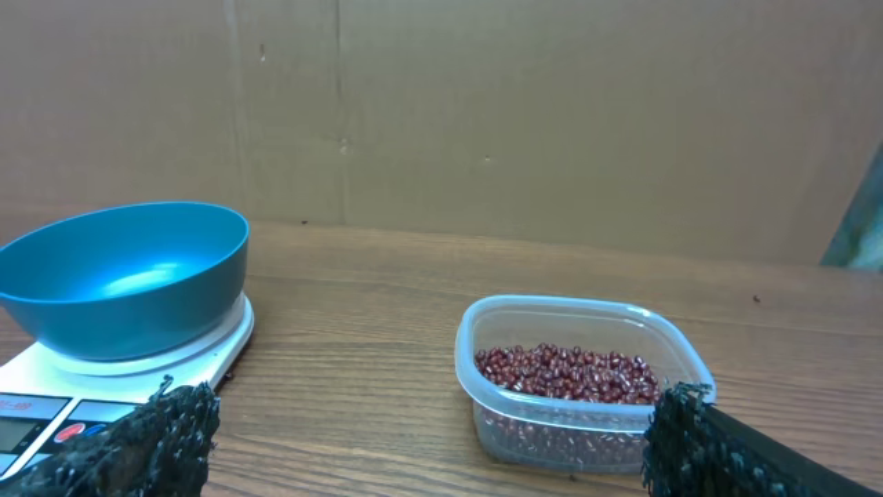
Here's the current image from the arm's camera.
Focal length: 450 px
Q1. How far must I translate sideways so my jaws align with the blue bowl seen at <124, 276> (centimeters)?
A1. left 27.9 cm

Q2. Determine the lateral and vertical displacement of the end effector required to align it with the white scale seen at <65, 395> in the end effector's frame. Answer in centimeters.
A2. left 25.5 cm; down 14.7 cm

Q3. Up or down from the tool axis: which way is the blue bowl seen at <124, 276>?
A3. down

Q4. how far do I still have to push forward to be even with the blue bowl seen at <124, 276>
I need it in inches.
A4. 10.7 in

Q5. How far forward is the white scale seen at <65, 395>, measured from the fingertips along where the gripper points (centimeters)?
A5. 16.0 cm

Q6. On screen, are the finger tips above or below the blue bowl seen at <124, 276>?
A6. below

